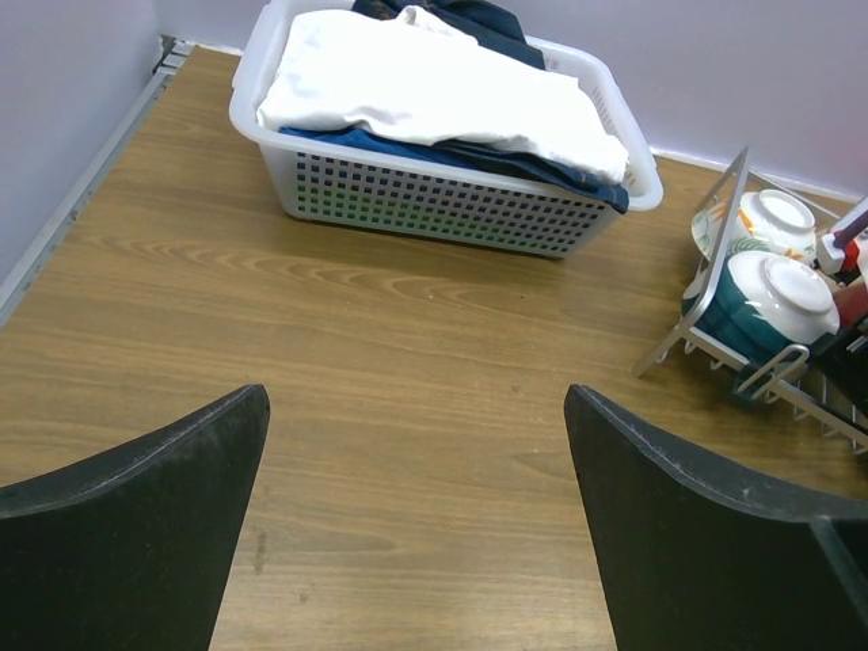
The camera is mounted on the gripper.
the dish rack at (781, 379) horizontal side vs hand - Right
tool tip to the dish rack at (781, 379) along axis - 14cm
